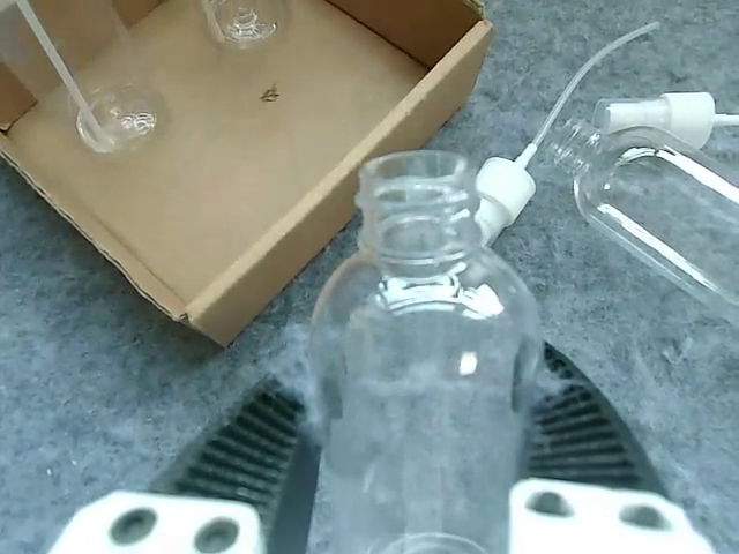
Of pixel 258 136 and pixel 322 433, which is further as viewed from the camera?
pixel 258 136

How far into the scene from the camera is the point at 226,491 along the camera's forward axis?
0.085m

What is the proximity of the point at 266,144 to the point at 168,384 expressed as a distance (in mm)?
107

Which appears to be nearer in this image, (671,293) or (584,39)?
(671,293)

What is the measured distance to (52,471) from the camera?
18.3 cm

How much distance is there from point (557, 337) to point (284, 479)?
13.7 cm

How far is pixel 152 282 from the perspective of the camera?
6.85 inches

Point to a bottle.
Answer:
(422, 290)

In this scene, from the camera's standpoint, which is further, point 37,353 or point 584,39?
point 584,39

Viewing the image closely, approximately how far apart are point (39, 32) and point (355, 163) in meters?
0.143

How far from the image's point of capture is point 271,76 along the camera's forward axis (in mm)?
240

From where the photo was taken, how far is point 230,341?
0.637 ft

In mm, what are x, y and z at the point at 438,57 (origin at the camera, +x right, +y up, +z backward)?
(30, 96, -230)

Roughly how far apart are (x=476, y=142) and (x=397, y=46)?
0.061 meters

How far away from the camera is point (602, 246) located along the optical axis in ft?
0.689

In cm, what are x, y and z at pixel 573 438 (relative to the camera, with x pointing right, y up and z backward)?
(3.6, -2.9, -9.2)

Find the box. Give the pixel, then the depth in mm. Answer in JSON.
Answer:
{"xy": [343, 218], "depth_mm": 201}

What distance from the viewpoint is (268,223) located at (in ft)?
0.702

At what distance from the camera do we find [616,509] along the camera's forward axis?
0.074 m
